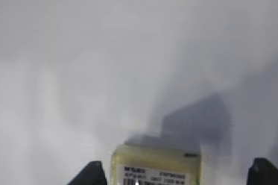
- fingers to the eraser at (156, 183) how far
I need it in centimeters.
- 1.4 centimeters.
